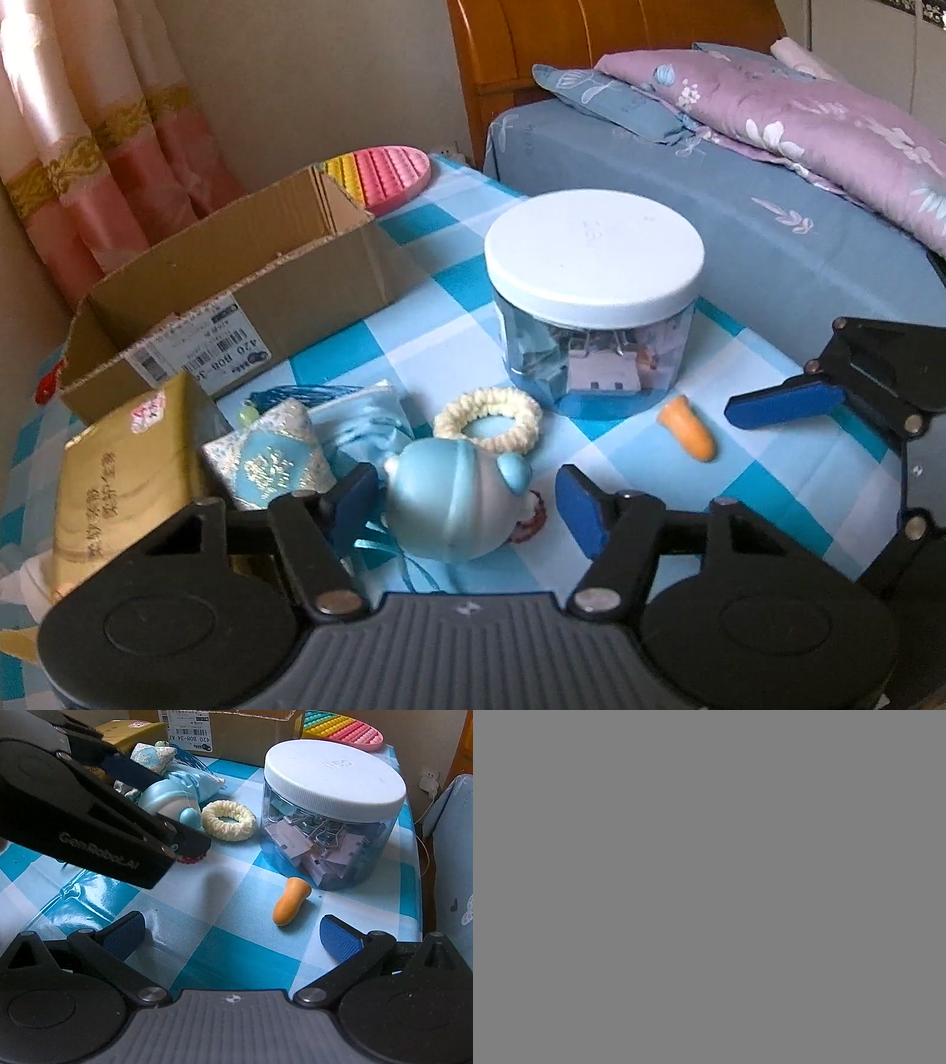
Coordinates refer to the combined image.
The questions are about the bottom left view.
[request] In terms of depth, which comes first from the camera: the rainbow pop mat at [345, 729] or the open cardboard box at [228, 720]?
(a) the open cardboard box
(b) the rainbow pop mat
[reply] (a)
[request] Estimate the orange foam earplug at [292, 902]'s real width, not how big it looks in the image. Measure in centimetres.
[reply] 1.4 cm
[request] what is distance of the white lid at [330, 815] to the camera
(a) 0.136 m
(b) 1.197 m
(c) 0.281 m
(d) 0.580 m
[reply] (a)
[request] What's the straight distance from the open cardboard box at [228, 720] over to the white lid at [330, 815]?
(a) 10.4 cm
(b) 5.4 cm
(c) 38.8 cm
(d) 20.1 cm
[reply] (d)
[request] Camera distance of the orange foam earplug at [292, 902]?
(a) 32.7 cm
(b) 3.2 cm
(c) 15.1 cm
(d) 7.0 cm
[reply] (c)
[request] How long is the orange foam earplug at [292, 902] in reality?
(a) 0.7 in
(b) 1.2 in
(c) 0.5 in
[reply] (b)
